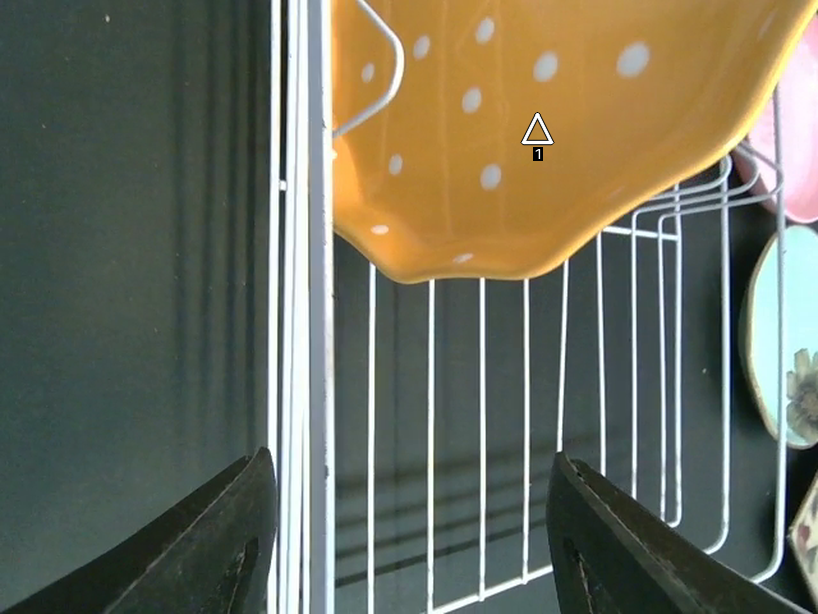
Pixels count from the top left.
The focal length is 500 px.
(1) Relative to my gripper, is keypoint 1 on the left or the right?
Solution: Right.
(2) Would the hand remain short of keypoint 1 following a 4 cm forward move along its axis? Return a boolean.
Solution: True
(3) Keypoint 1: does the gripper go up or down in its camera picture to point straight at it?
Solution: Up.
